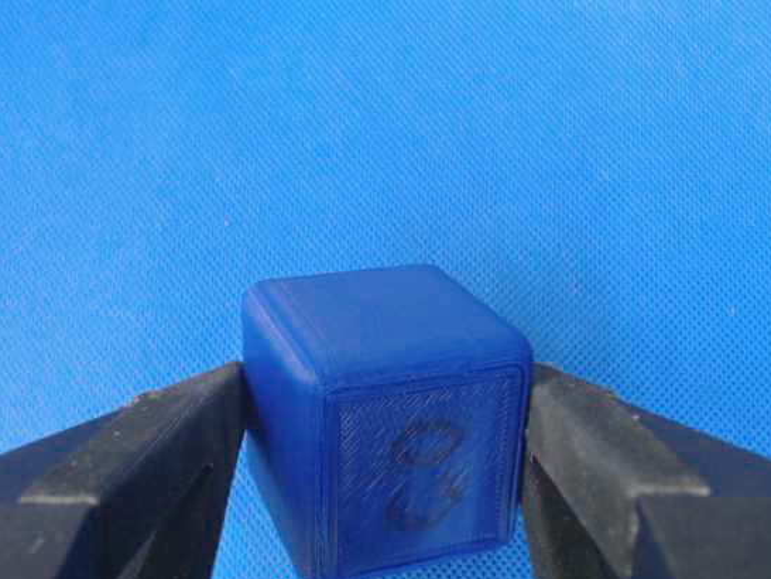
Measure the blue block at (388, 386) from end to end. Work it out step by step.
Actual span ≈ 4.7 cm
Edge pixels: (378, 270), (405, 566)
Span in pixels = √((405 - 378)² + (566 - 270)²) = 297 px
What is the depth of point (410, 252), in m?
0.204
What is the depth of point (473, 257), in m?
0.203
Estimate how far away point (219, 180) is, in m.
0.208
